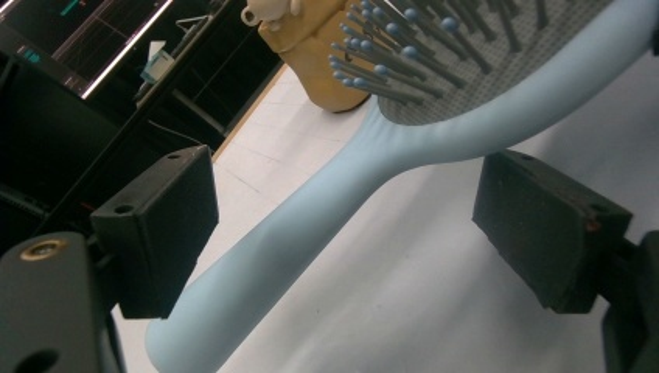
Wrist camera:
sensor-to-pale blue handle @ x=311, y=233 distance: 0.10 m
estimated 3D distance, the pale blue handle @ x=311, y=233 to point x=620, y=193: 0.10 m
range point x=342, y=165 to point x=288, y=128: 0.22 m
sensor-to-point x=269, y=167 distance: 0.29 m
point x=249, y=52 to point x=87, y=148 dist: 0.85 m
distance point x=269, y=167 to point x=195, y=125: 1.43 m
